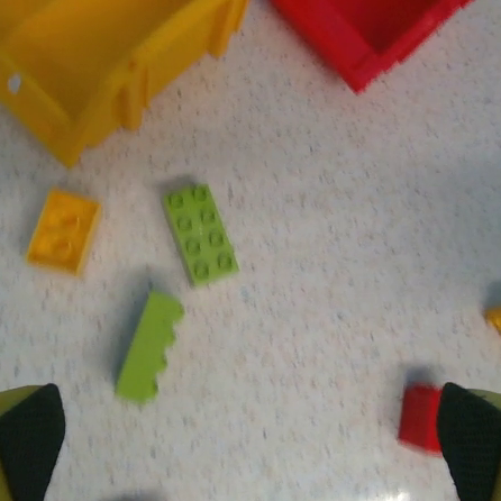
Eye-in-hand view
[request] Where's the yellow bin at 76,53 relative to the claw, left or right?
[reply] left
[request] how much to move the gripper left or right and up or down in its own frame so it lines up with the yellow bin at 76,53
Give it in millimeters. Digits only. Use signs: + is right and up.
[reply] [-123, 57]
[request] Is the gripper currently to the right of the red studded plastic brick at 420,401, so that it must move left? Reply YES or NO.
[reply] NO
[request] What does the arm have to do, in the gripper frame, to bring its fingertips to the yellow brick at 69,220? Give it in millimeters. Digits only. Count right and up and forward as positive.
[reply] [-112, -33, 175]
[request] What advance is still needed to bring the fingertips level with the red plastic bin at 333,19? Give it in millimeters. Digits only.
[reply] 286
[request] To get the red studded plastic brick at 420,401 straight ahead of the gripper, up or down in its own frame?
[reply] down
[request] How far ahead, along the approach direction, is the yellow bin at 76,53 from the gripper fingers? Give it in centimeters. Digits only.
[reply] 26.2
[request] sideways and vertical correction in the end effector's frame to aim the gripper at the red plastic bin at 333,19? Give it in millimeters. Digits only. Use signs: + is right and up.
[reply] [57, 78]
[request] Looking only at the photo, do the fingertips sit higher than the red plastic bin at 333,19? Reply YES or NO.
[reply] NO
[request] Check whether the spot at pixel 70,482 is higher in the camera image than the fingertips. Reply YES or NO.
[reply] NO
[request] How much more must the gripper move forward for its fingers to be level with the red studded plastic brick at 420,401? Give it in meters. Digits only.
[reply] 0.154
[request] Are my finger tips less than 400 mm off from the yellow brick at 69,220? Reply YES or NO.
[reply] YES
